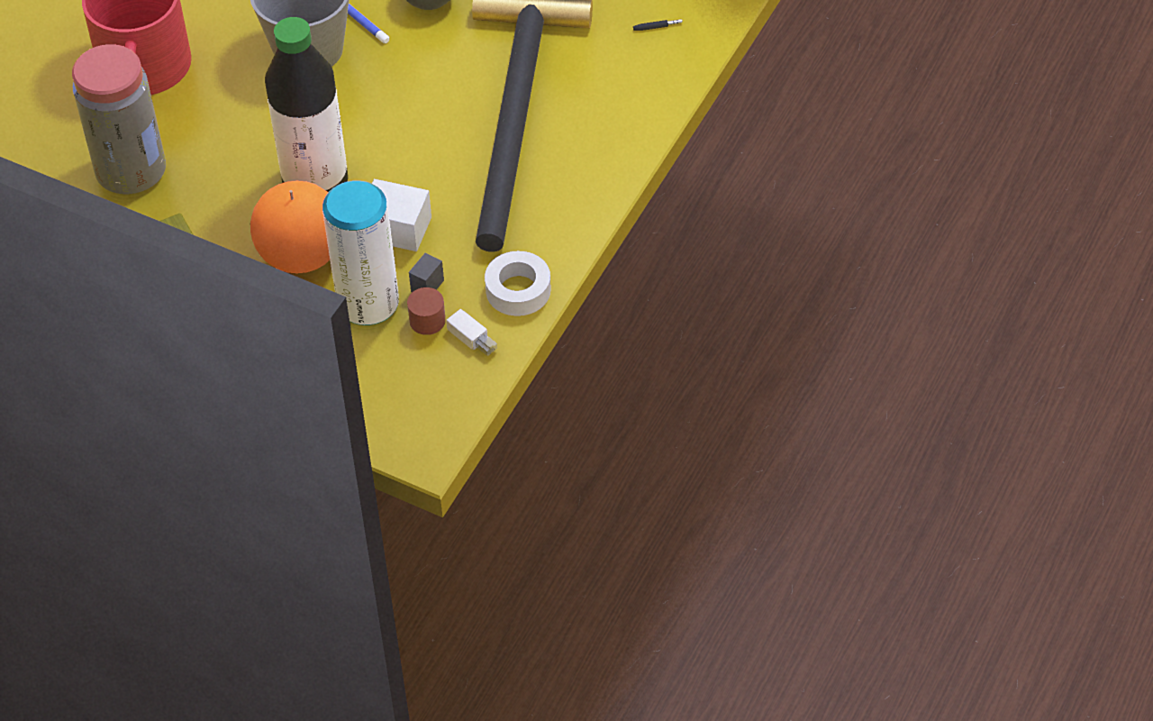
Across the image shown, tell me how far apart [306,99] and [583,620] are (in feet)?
2.564

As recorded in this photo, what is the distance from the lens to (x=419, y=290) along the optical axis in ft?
6.964

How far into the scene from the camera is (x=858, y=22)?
3.195 meters

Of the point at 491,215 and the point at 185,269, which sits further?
the point at 491,215

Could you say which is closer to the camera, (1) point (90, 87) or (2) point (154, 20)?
(1) point (90, 87)

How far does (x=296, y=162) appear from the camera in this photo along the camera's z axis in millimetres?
2176

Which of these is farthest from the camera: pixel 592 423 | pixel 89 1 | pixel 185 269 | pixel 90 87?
pixel 592 423

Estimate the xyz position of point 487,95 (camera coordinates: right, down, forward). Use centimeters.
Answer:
(-8.1, -24.2, 229.2)

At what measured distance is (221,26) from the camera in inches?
92.62

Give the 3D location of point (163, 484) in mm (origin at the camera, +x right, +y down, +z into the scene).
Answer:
(-325, 98, 1971)

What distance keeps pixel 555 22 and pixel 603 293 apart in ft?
2.138

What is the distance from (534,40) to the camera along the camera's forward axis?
7.556 feet

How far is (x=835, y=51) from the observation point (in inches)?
124.56

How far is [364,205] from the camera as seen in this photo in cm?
203.9

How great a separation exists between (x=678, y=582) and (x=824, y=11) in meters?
0.882

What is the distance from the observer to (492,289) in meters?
2.131

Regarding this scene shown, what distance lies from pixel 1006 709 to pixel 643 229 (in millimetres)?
750

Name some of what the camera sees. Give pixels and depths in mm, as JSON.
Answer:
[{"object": "hammer", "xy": [517, 98], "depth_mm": 2255}, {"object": "mug", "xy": [149, 39], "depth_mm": 2248}]
